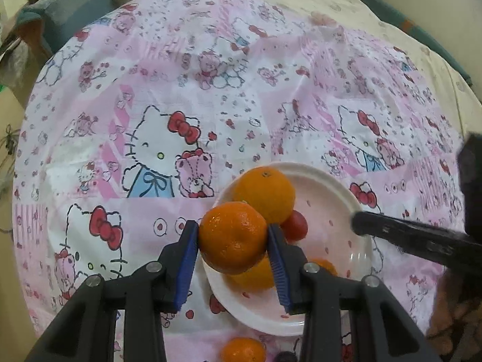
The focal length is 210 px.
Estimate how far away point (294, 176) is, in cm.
25.1
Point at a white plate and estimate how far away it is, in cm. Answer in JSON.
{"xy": [325, 203], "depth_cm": 24.8}
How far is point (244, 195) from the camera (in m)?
0.197
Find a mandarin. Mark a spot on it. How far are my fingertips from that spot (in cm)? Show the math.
Where the fingertips would meet: pixel (231, 229), depth ≈ 13.1 cm
Mandarin: pixel (233, 233), depth ≈ 11.2 cm
Ahead = object depth - fingertip depth = 11.2 - 13.1 = -1.9 cm
Right of the fingertips ≈ 0.1 cm
Down from the fingertips ≈ -0.3 cm
Straight-line distance = sqrt(ahead^2 + right^2 + down^2) = sqrt((-1.9)^2 + 0.1^2 + (-0.3)^2) = 1.9 cm
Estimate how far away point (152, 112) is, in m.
0.267
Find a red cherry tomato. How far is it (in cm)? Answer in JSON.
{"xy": [295, 226], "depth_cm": 21.4}
